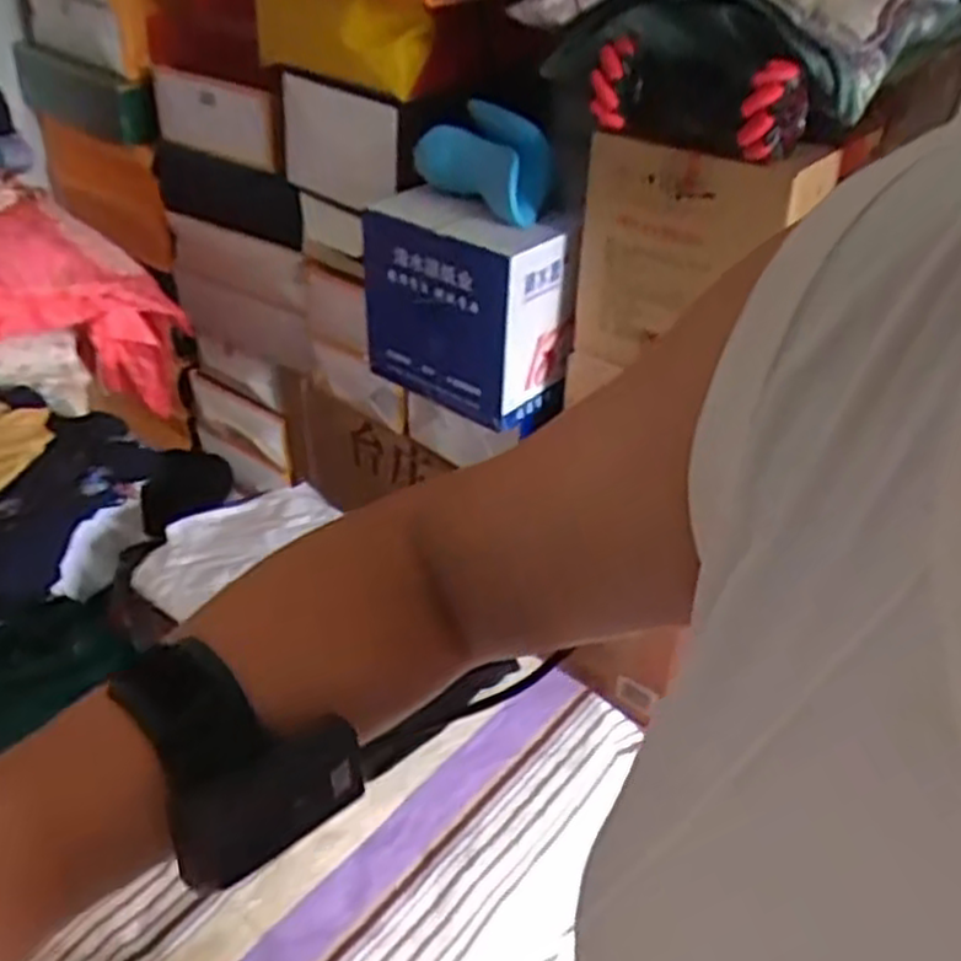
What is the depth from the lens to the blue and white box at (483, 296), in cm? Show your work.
Edge pixels: (475, 200), (476, 424)
True size across the view ≈ 30.5 cm
Apparent size = √((476 − 475)² + (424 − 200)²) = 224 px
Focal length ≈ 930 px
Depth = focal length × true size ÷ apparent size = 930 × 30.5 ÷ 224 = 126.6 cm
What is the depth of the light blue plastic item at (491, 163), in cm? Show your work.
Edge pixels: (421, 136), (548, 199)
True size across the view ≈ 18.8 cm
Apparent size = √((548 − 421)² + (199 − 136)²) = 142 px
Depth = focal length × true size ÷ apparent size = 930 × 18.8 ÷ 142 = 123.1 cm
